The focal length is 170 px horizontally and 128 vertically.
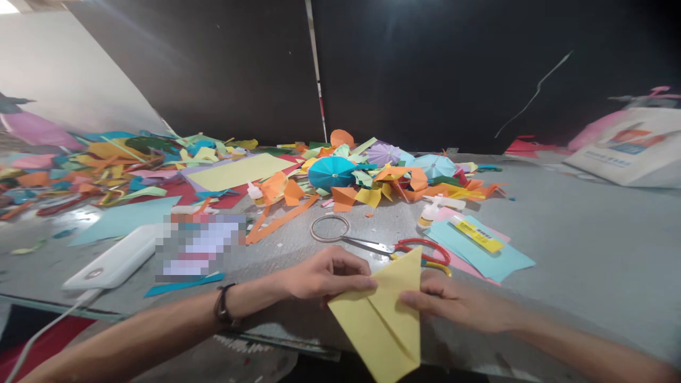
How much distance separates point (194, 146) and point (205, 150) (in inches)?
4.03

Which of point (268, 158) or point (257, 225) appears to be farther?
point (268, 158)

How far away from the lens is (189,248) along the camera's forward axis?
32.4cm

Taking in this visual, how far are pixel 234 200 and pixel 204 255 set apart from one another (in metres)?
0.199

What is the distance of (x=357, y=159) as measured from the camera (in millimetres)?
591

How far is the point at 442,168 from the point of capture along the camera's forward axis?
541 millimetres

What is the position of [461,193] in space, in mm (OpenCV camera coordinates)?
(305, 17, 465)

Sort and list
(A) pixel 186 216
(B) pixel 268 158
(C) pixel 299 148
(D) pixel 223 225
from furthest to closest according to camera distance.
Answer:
(C) pixel 299 148 → (B) pixel 268 158 → (A) pixel 186 216 → (D) pixel 223 225

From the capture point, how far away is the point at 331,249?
238 millimetres

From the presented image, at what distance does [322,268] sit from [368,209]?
9.71 inches

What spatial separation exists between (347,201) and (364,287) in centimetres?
27.1

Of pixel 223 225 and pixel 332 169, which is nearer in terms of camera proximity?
pixel 223 225

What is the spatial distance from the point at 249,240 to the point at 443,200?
1.550 feet

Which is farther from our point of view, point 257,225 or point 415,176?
point 415,176

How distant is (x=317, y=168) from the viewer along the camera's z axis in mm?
465

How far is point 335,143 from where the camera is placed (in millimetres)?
705

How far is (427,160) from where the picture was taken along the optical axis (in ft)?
1.836

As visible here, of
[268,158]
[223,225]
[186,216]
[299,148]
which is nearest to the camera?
[223,225]

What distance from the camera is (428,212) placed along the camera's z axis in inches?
13.88

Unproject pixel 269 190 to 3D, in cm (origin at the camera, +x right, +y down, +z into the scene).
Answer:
(-19.1, 0.2, 41.4)

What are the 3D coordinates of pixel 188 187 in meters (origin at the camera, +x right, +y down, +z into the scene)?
(-0.505, -0.007, 0.544)

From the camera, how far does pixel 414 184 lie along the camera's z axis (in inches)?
17.45

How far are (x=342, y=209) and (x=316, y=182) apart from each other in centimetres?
12.2
